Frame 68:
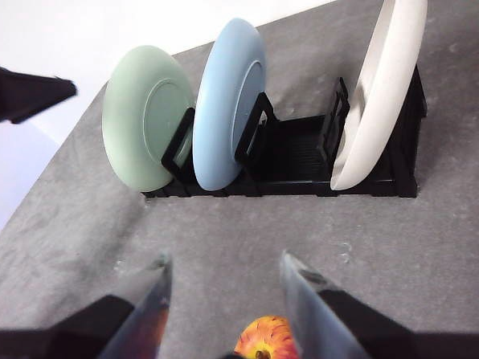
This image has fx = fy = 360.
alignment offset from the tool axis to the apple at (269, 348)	1 inch to the right / 6 inches down
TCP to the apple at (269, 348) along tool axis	4 inches
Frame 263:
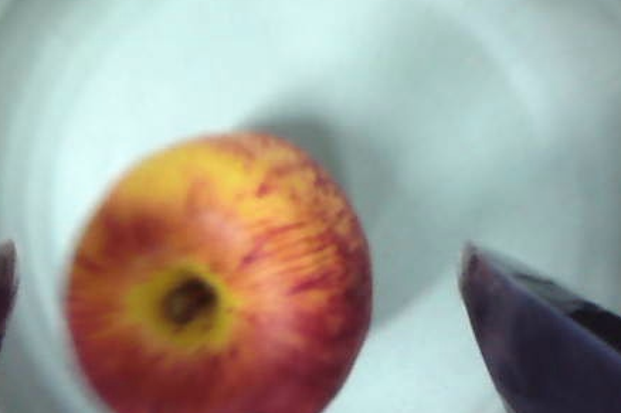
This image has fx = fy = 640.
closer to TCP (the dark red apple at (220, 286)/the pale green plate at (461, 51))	the dark red apple
